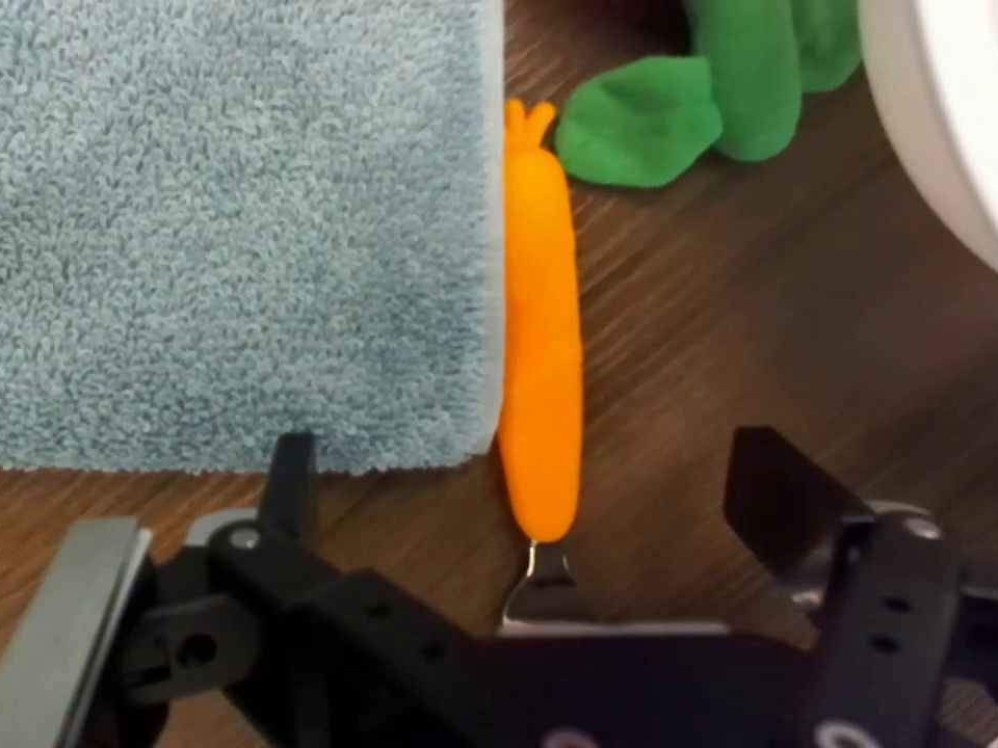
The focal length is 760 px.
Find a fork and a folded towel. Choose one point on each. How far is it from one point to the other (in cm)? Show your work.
Fork: pixel (542, 342), depth ≈ 17.6 cm
Folded towel: pixel (143, 229), depth ≈ 15.7 cm
Offset across the image ≈ 8.8 cm
Depth offset = 17.6 - 15.7 = 1.9 cm
Distance = sqrt(offset across the image^2 + depth offset^2) = sqrt(8.8^2 + 1.9^2) = 9.0 cm
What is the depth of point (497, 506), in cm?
18.9
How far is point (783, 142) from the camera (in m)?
0.175
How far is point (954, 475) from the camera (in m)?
0.197
